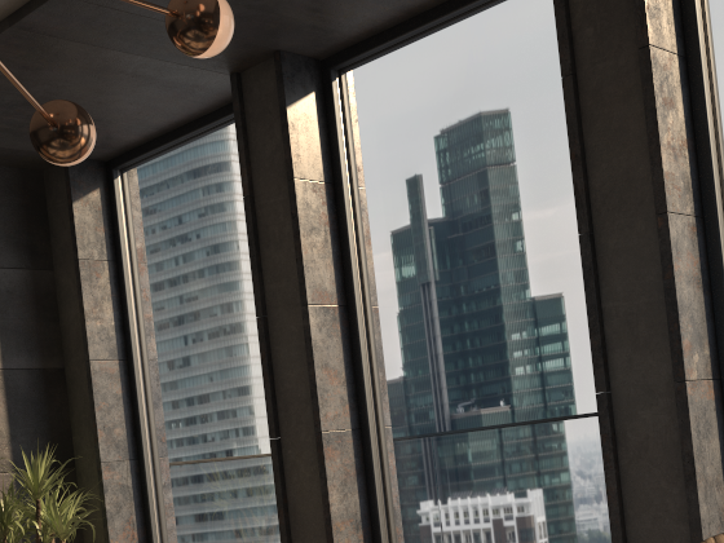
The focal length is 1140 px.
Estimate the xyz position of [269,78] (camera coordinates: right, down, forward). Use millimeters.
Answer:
(-439, -908, 5713)

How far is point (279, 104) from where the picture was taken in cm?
561

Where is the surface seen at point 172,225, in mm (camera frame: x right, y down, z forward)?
(-1079, -252, 6690)

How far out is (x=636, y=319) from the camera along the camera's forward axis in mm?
4197

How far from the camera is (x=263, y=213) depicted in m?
5.72

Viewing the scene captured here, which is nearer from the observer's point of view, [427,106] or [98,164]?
[427,106]

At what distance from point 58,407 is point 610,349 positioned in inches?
152

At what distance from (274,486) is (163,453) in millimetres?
1378

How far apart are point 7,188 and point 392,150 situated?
269 centimetres

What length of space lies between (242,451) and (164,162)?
175 cm

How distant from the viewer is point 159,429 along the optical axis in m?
6.74

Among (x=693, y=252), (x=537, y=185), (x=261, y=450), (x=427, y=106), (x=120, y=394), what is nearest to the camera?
(x=693, y=252)

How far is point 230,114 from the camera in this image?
6.28 metres

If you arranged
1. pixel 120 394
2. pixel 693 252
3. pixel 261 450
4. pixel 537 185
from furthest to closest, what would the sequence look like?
pixel 120 394, pixel 261 450, pixel 537 185, pixel 693 252

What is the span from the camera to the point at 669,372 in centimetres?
409

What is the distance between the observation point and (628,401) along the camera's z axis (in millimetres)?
4198

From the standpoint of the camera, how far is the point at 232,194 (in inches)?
249

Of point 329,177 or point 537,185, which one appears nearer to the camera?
point 537,185

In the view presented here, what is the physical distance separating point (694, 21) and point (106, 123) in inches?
131

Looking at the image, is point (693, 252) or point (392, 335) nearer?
point (693, 252)

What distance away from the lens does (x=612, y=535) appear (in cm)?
417

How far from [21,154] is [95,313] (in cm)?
98

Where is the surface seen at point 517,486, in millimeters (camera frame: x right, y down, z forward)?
(676, 926, 4867)
